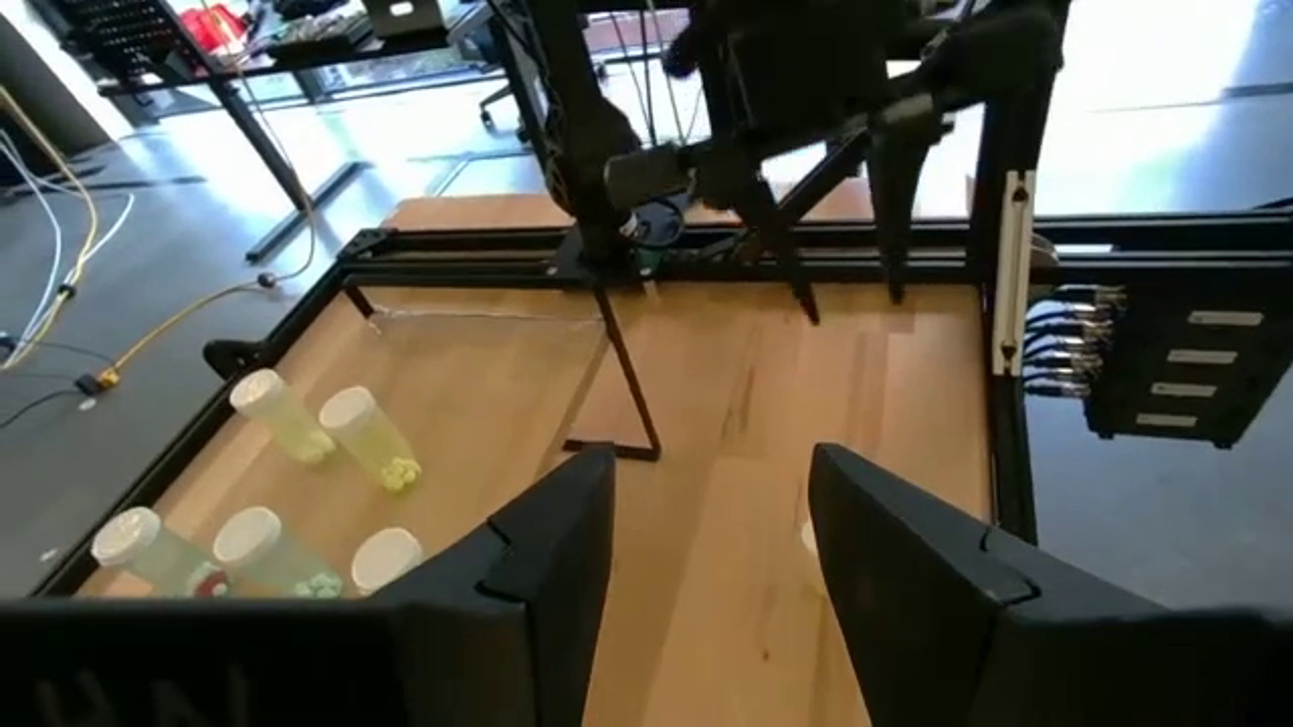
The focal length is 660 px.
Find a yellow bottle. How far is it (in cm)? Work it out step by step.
Location: (356, 423)
Edge pixels: (354, 456), (390, 421)
Span in the image = sqrt((390 - 354)**2 + (456 - 421)**2) = 50 px
Actual span ~ 2.5 cm
Distance from the camera = focal length * actual span / span in the image = 660 * 2.5 / 50 = 33.0 cm
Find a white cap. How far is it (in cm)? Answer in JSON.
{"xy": [128, 534], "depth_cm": 29.3}
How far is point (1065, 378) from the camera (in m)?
0.623
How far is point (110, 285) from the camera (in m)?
2.971
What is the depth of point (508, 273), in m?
0.728
